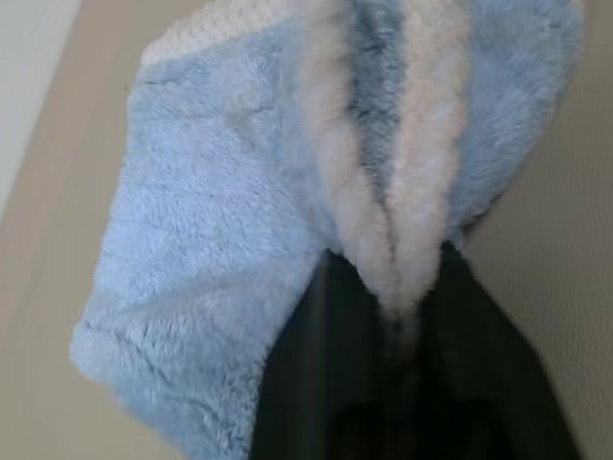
### What's the distance from my viewpoint to the surface at [228, 424]? Report lengths in inches. Answer in a sentence.
Its depth is about 3.7 inches.

### Which is farther from the spot the photo was taken from, the surface at [404, 374] or the surface at [87, 361]? Answer in a sentence.
My answer is the surface at [87, 361].

### Depth of the surface at [455, 154] from the viewer? Report lengths in inches. Tell me briefly.
Depth: 2.9 inches.

### Which of the surface at [212, 185] and the surface at [375, 34] is at the greater distance from the camera? Tell me briefly.
The surface at [212, 185], I'd say.

### Looking at this photo, what's the depth of the surface at [300, 181]? Report lengths in inches. Answer in a sentence.
It's roughly 3.5 inches from the lens.

